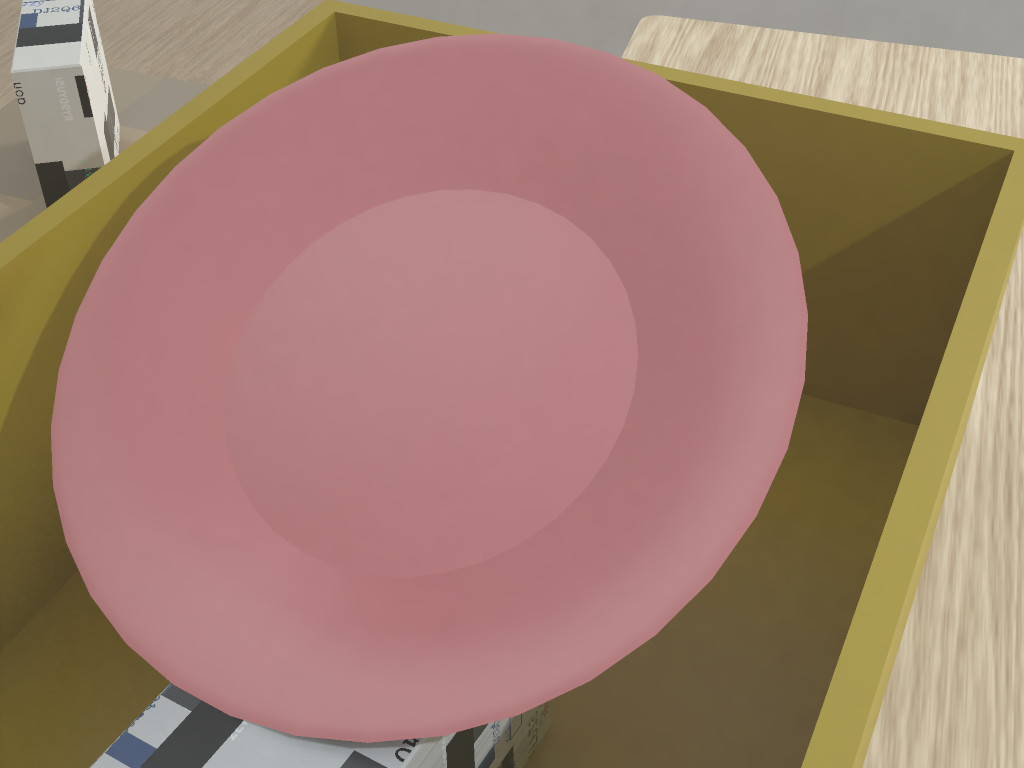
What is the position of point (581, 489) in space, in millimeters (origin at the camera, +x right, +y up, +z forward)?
(17, -26, 332)

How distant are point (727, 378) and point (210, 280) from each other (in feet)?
0.50

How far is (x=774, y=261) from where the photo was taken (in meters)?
0.33

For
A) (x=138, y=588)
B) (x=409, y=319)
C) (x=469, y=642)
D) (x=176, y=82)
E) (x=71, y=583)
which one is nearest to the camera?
(x=469, y=642)

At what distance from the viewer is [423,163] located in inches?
15.18

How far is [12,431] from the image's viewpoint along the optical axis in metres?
0.39

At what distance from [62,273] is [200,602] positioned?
0.389ft

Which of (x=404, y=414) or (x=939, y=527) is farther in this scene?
(x=939, y=527)

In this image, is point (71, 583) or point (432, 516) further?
point (71, 583)

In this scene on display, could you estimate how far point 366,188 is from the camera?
388mm

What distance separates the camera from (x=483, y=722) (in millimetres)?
297

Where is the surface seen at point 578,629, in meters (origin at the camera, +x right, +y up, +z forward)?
(0.015, -0.056, 0.304)

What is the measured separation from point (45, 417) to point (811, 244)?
259mm

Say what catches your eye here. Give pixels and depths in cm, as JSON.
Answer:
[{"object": "plate", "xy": [429, 387], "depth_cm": 35.6}]

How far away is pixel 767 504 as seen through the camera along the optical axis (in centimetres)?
46.2

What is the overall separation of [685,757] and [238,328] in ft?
0.58

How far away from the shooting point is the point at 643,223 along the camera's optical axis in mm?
356

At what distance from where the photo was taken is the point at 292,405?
0.36 meters
